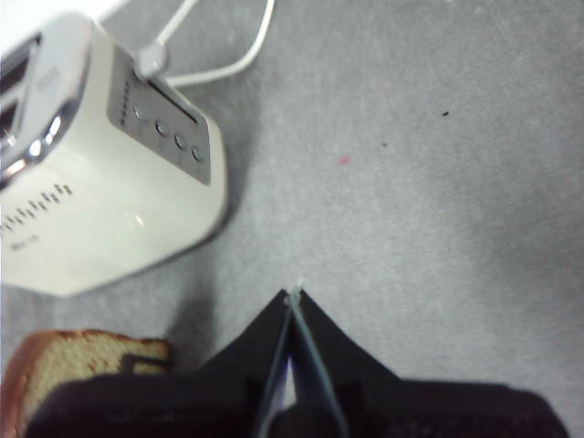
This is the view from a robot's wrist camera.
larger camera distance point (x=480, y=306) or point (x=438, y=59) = point (x=438, y=59)
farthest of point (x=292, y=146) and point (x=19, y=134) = point (x=292, y=146)
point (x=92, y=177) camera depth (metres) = 0.280
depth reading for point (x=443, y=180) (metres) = 0.305
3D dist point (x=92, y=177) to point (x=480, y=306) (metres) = 0.268
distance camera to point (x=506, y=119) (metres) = 0.299
